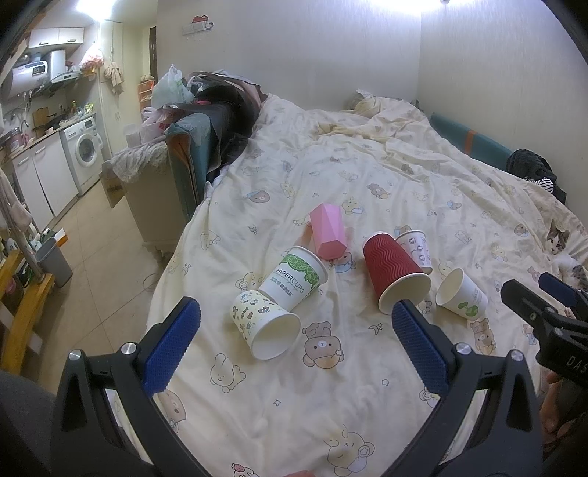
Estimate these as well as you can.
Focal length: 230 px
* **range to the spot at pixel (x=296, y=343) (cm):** 26.8
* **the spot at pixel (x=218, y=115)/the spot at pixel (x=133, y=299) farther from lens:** spot at pixel (x=133, y=299)
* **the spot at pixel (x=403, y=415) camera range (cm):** 17.7
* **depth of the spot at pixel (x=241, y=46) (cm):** 112.1
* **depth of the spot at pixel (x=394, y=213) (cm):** 50.2
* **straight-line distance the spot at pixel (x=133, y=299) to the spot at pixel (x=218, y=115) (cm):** 88.4
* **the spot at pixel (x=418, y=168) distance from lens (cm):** 71.5
